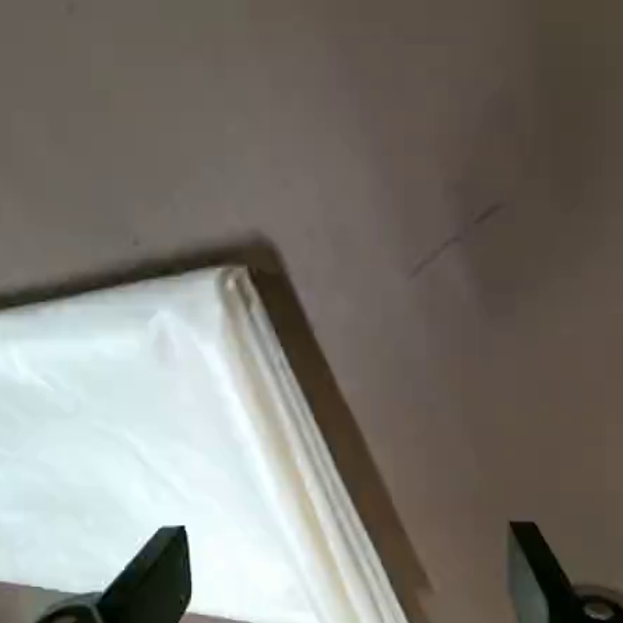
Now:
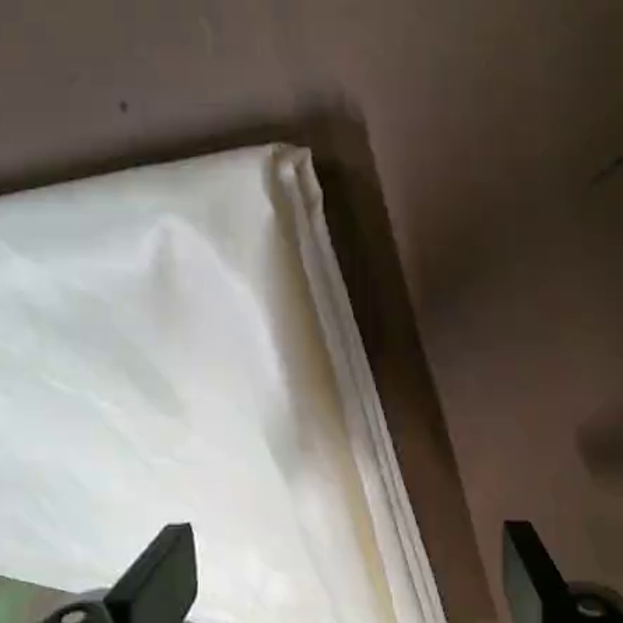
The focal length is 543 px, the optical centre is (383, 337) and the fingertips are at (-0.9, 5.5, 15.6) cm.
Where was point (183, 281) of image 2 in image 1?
[176, 347]
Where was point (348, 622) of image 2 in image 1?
[318, 600]
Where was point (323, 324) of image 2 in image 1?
[263, 372]
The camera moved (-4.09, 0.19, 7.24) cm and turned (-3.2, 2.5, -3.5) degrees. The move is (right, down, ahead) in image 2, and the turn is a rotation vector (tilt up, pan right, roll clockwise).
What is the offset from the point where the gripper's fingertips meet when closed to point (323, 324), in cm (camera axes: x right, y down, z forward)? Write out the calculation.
Match in image 1: (263, 372)
Lens distortion: small
Corrected for the turn = (263, 372) rotated by (3.2, -2.5, 3.5) degrees = (237, 334)
Disparity in x = 237 - 323 = -86 px
Pixels from centre = 237 - 383 = -146 px
Depth = (focal length * move right - pixels from centre * move ahead) / disparity = (543 * (-4.09) - (-146) * 7.24) / (-86) = (-2220.87 - (-1057.04)) / (-86) = -1163.83 / (-86) = 13.5 cm
Right of the camera = (x - centre x) * depth / focal length = (323 - 383) * 13.5 / 543 = -1.5 cm
Down from the camera = (y - centre y) * depth / focal length = (324 - 337) * 13.5 / 543 = -0.3 cm
From the fingertips = (right, down, depth) - fingertips = (-1.5, -0.3, 13.5) - (-0.9, 5.5, 15.6) = (-0.6, -5.8, -2.1) cm
Would the fingertips close on that exact spot? no
